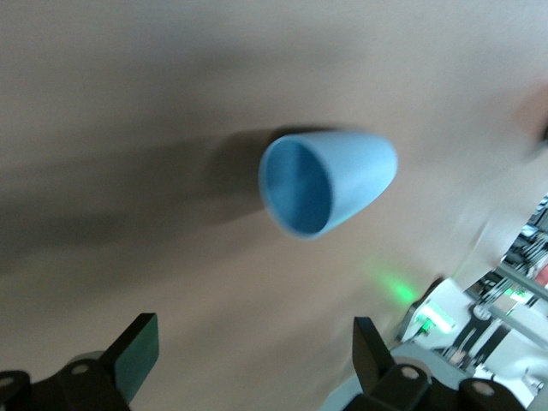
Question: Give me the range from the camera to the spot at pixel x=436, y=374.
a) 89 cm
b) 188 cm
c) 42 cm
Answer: a) 89 cm

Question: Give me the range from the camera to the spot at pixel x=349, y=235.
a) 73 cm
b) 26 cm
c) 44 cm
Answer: c) 44 cm

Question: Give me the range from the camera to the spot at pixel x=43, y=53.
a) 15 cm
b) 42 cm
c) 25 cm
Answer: a) 15 cm

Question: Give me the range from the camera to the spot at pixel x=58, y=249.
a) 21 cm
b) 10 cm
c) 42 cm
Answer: a) 21 cm

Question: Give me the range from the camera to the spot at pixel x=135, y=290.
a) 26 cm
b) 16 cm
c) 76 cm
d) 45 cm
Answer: a) 26 cm

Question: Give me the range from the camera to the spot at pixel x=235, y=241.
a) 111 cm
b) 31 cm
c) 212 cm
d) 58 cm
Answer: b) 31 cm

